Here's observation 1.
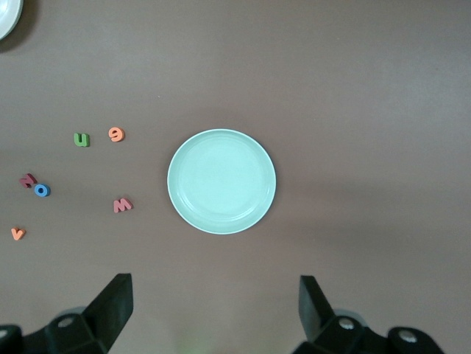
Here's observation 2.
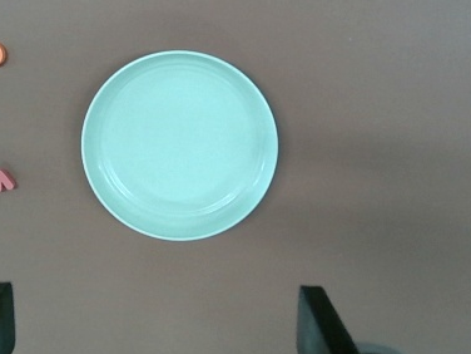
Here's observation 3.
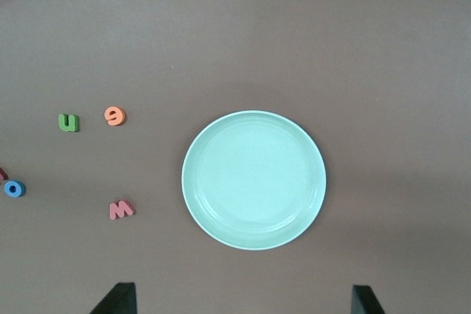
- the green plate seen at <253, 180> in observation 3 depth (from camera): 52.4 cm
